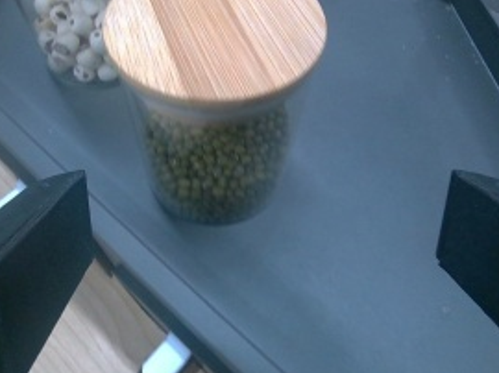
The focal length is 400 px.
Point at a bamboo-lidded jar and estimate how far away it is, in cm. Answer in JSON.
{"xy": [215, 24], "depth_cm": 11.6}
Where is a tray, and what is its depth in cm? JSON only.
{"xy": [305, 294], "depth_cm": 15.7}
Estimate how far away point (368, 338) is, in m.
0.149
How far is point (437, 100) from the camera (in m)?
0.210
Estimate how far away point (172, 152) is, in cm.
13.5
